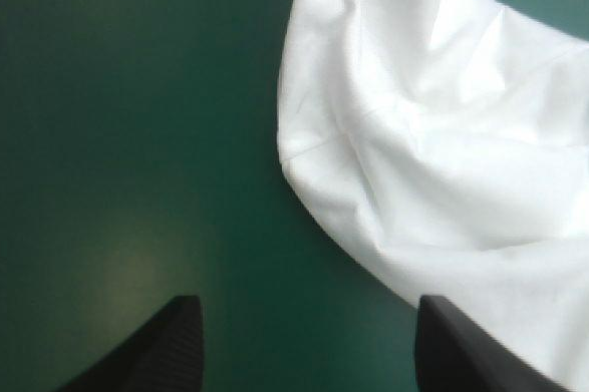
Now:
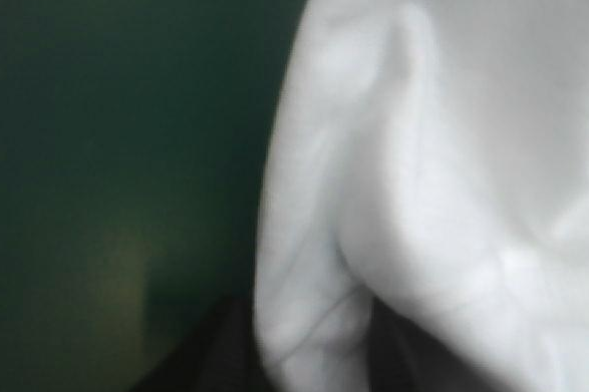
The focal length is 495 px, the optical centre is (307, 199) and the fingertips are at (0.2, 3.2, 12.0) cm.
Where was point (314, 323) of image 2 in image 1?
[311, 146]
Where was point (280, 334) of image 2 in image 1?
[291, 144]
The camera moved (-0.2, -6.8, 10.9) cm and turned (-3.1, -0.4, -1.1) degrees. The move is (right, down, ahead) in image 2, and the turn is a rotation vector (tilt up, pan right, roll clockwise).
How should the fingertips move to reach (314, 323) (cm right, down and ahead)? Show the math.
Match in image 1: (311, 146)
Lens distortion: small
Corrected for the turn = (311, 146) rotated by (3.1, 0.4, 1.1) degrees = (316, 119)
Shift in y = 119 - 323 = -204 px
Pixels from centre = 119 - 199 = -80 px
Depth = (focal length * move down - pixels from centre * move ahead) / shift = (495 * (-6.8) - (-80) * 10.9) / (-204) = (-3366 - (-872)) / (-204) = -2494 / (-204) = 12.2 cm
Right of the camera = (x - centre x) * depth / focal length = (314 - 307) * 12.2 / 495 = 0.2 cm
Down from the camera = (y - centre y) * depth / focal length = (323 - 199) * 12.2 / 495 = 3.1 cm
From the fingertips = (right, down, depth) - fingertips = (0.2, 3.1, 12.2) - (0.2, 3.2, 12.0) = (0.0, -0.1, 0.2) cm
Between the fingers? yes
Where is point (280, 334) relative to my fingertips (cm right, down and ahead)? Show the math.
Match in image 1: (291, 144)
Lens distortion: small
Corrected for the turn = (291, 144) rotated by (3.1, 0.4, 1.1) degrees = (296, 116)
Shift in y = 116 - 334 = -218 px
Pixels from centre = 116 - 199 = -83 px
Depth = (focal length * move down - pixels from centre * move ahead) / shift = (495 * (-6.8) - (-83) * 10.9) / (-218) = (-3366 - (-904.7)) / (-218) = -2461.3 / (-218) = 11.3 cm
Right of the camera = (x - centre x) * depth / focal length = (280 - 307) * 11.3 / 495 = -0.6 cm
Down from the camera = (y - centre y) * depth / focal length = (334 - 199) * 11.3 / 495 = 3.1 cm
From the fingertips = (right, down, depth) - fingertips = (-0.6, 3.1, 11.3) - (0.2, 3.2, 12.0) = (-0.8, -0.1, -0.7) cm
Between the fingers? yes
